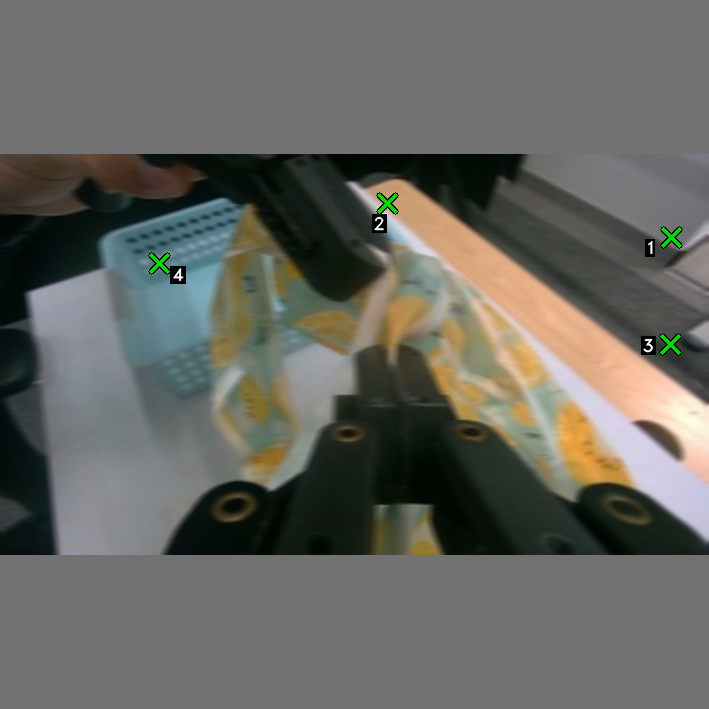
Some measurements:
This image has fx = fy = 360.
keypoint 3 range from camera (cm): 118.8
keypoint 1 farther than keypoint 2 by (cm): 73.8
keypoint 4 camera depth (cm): 46.5
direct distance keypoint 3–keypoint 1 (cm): 46.9
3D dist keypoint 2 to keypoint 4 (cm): 36.9
